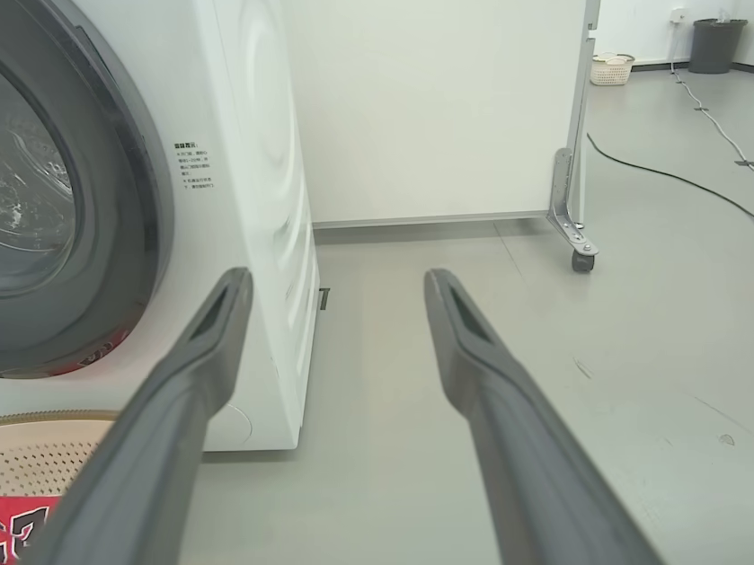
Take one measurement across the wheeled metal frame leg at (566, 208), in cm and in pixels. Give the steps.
Physical span ≈ 24.3 cm
Endpoints: (555, 164), (582, 272)
Span in pixels = √((582 - 555)² + (272 - 164)²) = 111 px
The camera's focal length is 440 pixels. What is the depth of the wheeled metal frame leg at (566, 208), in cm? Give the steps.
Depth = focal length × physical span / span in pixels = 440 × 24.3 / 111 = 96.3 cm
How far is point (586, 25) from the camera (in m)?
0.788
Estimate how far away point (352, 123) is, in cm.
92.9
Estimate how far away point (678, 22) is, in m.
2.198
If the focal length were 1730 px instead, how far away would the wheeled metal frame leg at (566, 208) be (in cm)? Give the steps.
Depth = focal length × physical span / span in pixels = 1730 × 24.3 / 111 = 378.7 cm
